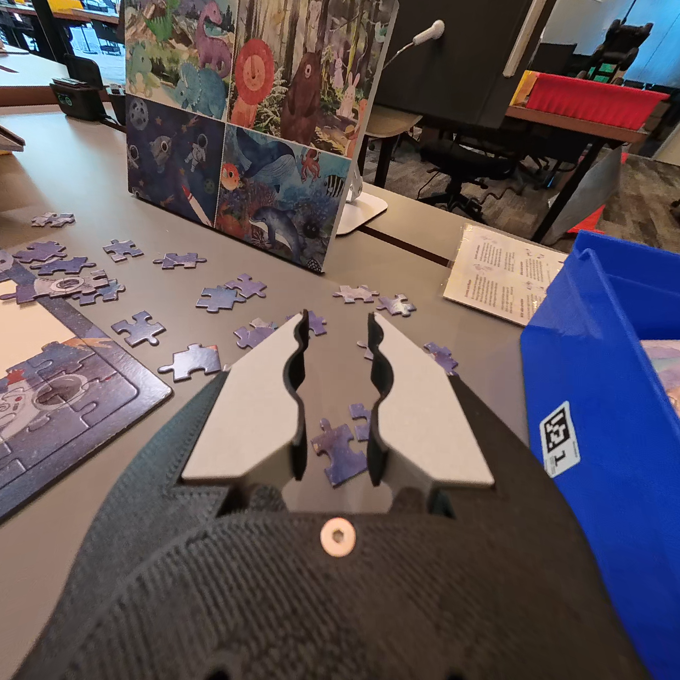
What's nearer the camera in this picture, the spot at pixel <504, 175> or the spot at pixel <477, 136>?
The spot at pixel <477, 136>.
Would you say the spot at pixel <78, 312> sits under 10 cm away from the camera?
No.
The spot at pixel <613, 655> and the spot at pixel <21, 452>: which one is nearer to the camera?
The spot at pixel <613, 655>.
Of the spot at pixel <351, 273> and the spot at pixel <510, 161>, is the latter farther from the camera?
Yes.
